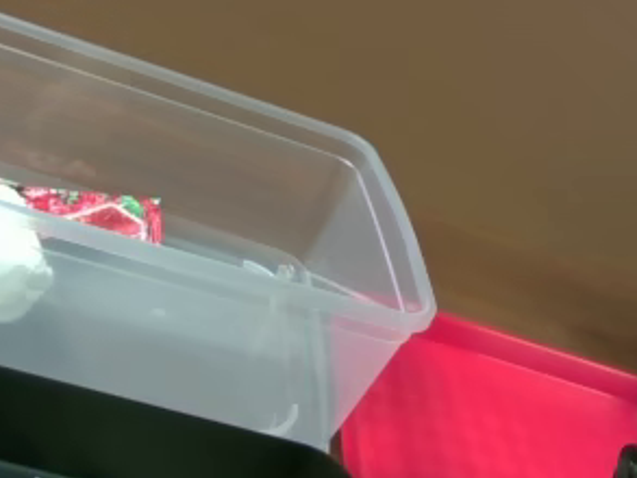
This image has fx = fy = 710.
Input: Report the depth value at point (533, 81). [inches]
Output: 24 in
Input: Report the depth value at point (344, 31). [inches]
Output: 23 in
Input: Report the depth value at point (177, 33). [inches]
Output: 22 in
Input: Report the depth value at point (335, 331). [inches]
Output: 11 in
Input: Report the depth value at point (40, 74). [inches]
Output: 15 in
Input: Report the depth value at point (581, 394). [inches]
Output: 19 in
